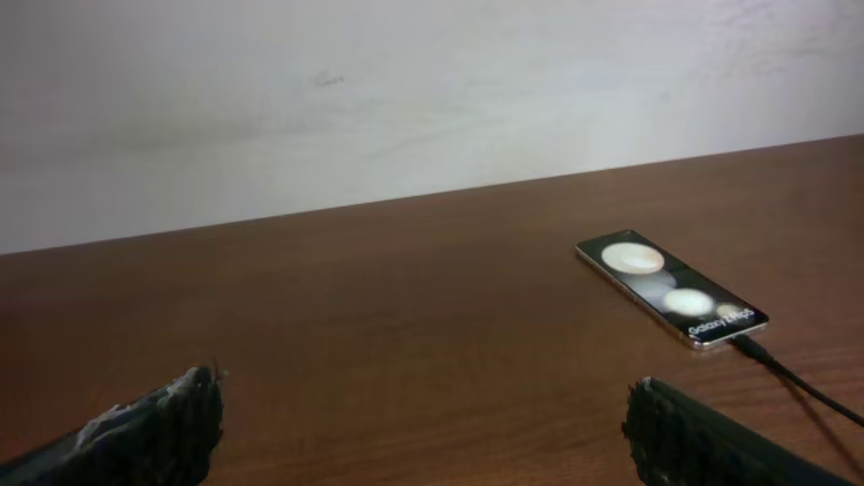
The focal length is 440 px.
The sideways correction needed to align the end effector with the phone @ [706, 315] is 22.0 cm right.
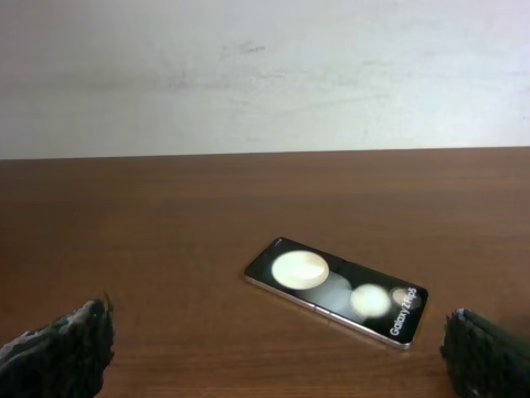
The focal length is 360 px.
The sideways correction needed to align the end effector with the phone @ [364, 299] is 7.2 cm right.
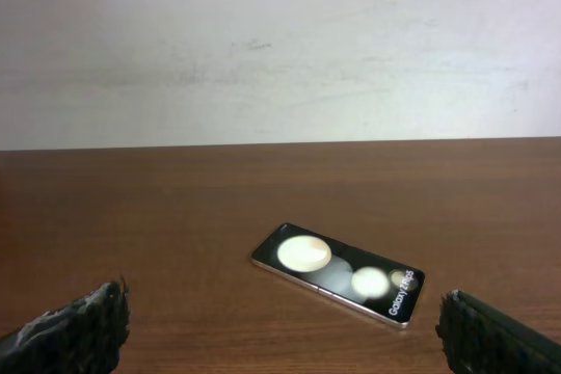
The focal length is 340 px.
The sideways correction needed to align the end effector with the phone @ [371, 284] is 7.7 cm right.
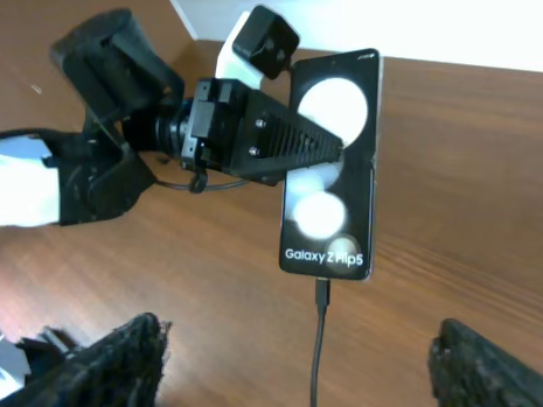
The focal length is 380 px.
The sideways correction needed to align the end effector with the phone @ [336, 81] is 2.4 cm right.
